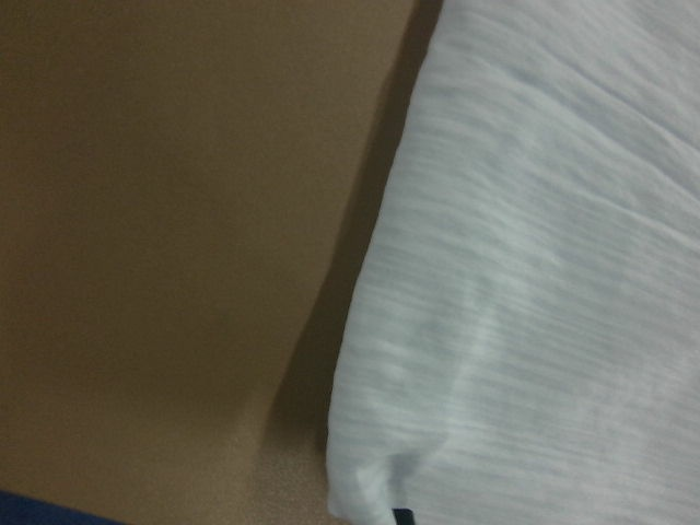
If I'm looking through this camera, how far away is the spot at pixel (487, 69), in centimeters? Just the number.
15.1
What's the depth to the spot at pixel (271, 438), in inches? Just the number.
6.0
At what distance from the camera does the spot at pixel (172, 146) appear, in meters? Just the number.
0.136
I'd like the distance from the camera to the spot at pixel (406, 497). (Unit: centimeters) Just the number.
16.0
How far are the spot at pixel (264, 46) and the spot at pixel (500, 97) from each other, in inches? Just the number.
2.8
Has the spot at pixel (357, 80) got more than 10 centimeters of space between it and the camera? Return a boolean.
true
